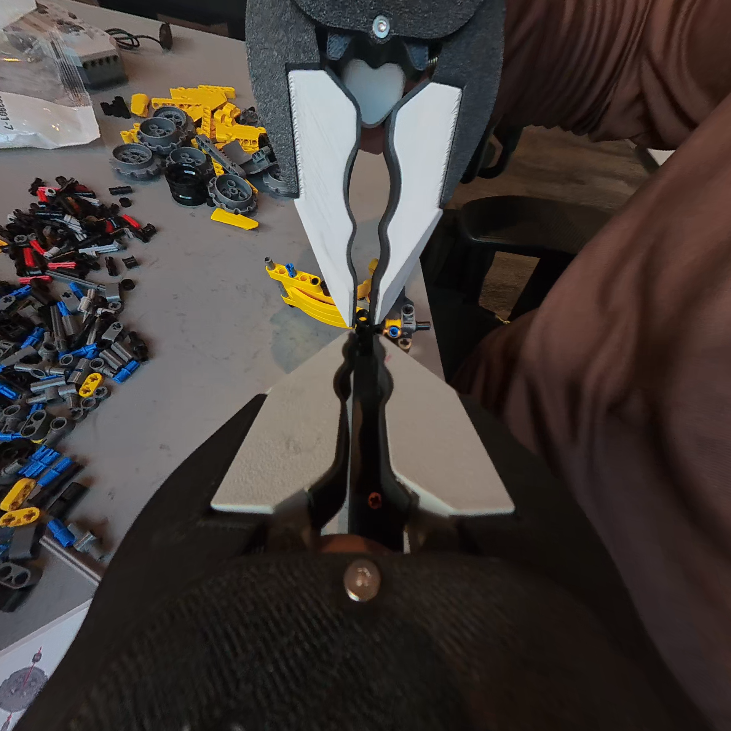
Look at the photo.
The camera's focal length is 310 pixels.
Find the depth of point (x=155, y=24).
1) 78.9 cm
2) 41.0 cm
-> 2)
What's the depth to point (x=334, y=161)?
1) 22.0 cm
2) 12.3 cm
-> 2)
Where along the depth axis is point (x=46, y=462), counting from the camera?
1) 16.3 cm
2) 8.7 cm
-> 1)
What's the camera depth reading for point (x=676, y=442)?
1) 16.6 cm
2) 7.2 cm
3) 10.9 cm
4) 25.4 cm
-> 1)
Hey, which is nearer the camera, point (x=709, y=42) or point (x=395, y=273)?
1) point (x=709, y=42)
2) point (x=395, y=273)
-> 2)
